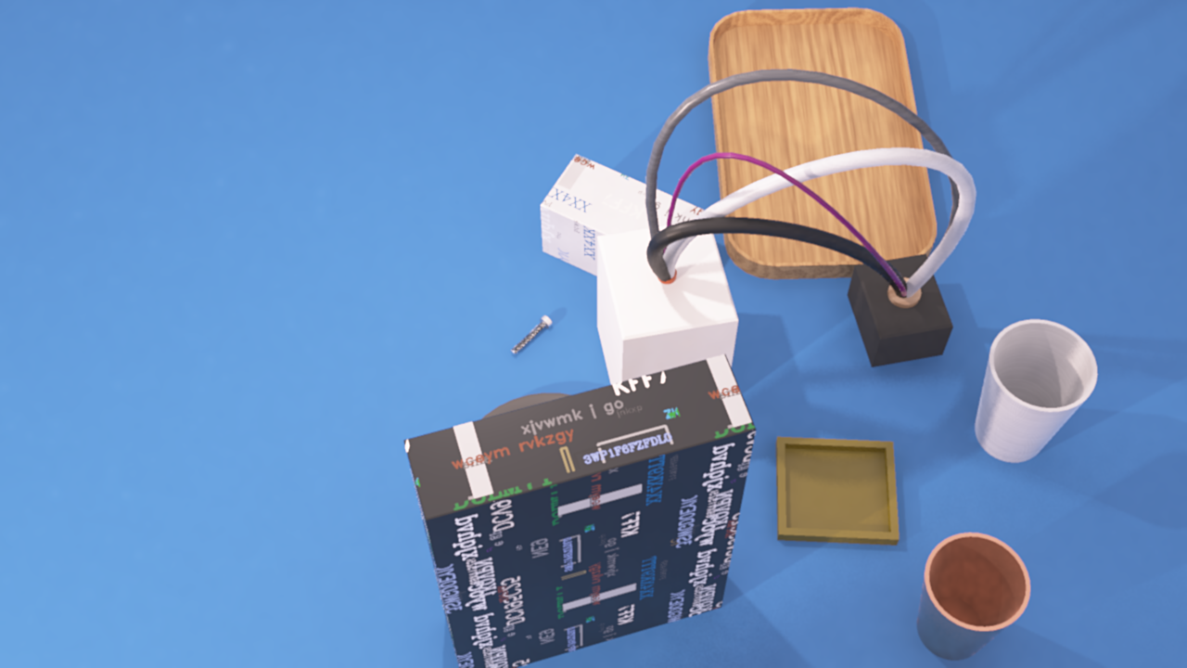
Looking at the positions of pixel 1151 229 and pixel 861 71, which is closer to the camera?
pixel 1151 229

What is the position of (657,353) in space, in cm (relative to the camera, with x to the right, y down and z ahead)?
(5.1, 1.6, 118.6)

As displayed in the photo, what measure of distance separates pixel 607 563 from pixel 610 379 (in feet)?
0.904

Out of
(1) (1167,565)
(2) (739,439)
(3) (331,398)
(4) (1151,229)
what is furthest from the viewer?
(4) (1151,229)

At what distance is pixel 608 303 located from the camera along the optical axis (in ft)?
3.969

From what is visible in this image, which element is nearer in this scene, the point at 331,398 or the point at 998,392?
the point at 998,392

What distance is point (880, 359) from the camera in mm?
1293

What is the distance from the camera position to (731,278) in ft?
4.437

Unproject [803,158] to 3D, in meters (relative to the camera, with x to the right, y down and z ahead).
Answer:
(0.197, -0.165, 1.419)

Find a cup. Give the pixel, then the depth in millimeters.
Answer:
[970,595], 1179 millimeters

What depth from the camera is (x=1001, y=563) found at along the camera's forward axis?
3.697 feet

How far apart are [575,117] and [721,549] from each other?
0.524m

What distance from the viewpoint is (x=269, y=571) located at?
1208mm

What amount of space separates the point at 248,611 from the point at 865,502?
502 millimetres

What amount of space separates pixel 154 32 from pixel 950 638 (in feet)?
3.148

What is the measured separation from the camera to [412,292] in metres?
1.345

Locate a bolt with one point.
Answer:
[532, 334]

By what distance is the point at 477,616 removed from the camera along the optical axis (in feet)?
3.456

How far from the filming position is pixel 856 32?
1501mm
